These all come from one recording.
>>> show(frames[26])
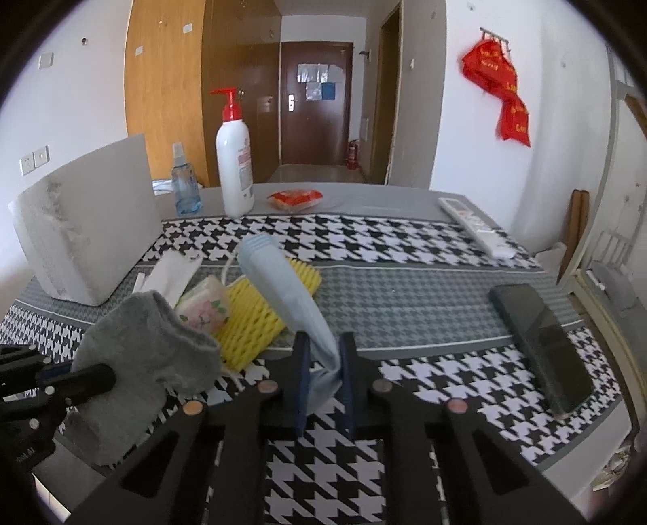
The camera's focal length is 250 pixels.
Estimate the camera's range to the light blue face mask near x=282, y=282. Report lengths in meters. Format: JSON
{"result_m": 0.126}

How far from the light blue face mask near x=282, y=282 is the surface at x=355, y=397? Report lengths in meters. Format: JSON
{"result_m": 0.070}

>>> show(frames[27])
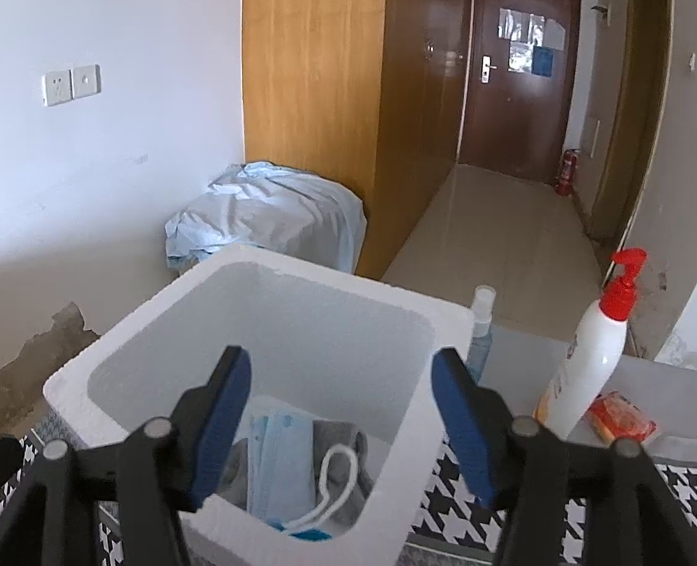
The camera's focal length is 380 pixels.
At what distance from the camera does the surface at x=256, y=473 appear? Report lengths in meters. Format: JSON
{"result_m": 0.219}

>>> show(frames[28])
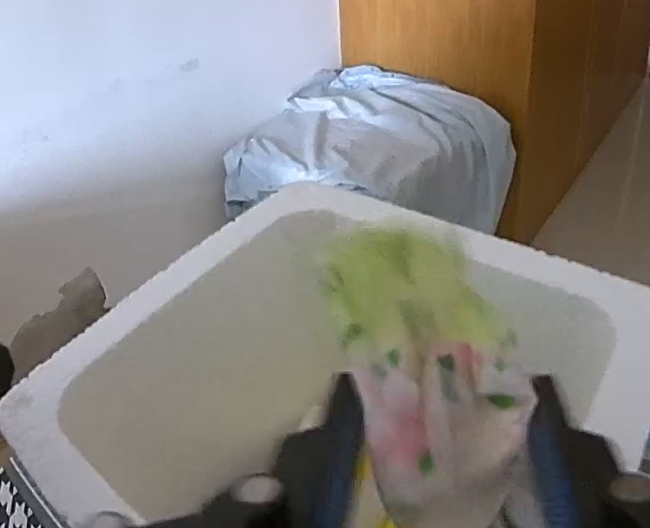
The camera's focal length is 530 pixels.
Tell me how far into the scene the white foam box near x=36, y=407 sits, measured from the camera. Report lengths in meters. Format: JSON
{"result_m": 0.156}

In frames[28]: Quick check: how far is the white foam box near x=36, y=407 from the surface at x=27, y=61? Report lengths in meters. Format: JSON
{"result_m": 0.929}

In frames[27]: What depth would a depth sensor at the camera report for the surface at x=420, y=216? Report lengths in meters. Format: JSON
{"result_m": 2.403}

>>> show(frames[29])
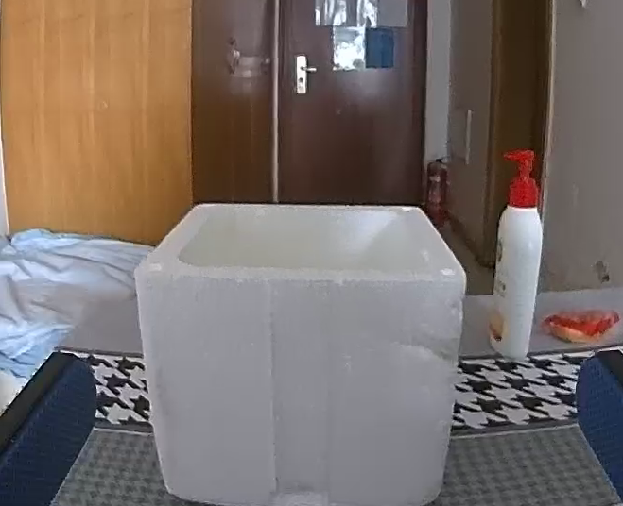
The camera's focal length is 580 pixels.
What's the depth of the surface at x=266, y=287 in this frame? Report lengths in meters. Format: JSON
{"result_m": 0.302}

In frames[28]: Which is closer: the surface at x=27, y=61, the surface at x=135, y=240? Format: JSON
{"result": "surface at x=27, y=61"}

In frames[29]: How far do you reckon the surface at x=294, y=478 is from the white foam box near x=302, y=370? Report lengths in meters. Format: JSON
{"result_m": 0.079}

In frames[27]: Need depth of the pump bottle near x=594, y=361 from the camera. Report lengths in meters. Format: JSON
{"result_m": 0.235}

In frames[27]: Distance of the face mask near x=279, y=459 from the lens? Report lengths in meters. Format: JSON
{"result_m": 0.227}

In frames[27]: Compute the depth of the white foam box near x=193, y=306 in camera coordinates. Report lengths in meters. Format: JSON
{"result_m": 0.221}

